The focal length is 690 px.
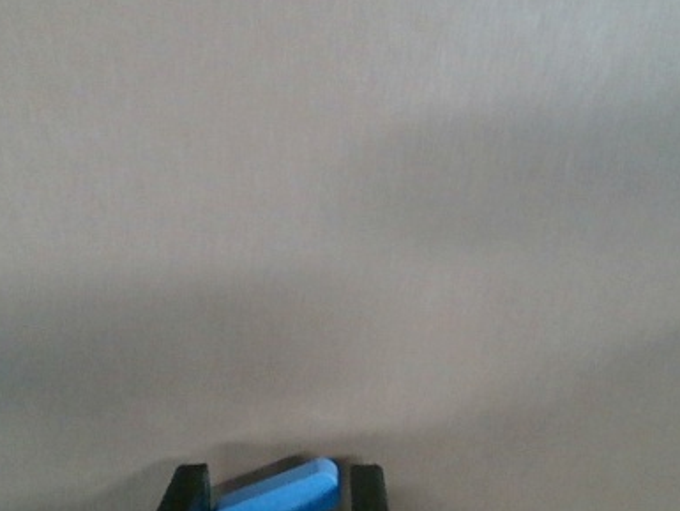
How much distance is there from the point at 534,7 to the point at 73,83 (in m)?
0.109

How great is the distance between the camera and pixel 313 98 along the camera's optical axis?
16.0 cm

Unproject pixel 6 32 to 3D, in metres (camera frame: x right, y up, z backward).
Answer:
(-0.079, 0.052, -0.157)

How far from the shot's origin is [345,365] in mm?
169

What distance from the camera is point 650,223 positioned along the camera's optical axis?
0.543ft

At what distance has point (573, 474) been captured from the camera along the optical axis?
174 mm

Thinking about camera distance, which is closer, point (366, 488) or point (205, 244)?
point (366, 488)

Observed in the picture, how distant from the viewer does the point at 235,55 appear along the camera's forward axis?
159 millimetres

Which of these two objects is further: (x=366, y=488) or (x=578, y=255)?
(x=578, y=255)

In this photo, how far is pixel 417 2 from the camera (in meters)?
0.158

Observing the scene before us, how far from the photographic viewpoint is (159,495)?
0.173 meters

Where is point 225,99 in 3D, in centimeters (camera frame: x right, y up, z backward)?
(-2.7, 3.7, -16.0)

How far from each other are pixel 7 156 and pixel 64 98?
0.78 inches

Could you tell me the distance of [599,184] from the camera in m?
0.164

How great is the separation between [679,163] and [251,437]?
12.3 centimetres

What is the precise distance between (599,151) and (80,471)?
150 millimetres

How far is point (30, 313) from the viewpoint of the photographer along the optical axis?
0.545 ft

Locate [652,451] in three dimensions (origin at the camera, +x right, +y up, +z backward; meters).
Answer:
(0.079, -0.049, -0.173)

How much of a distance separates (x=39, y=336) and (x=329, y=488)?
0.081 meters
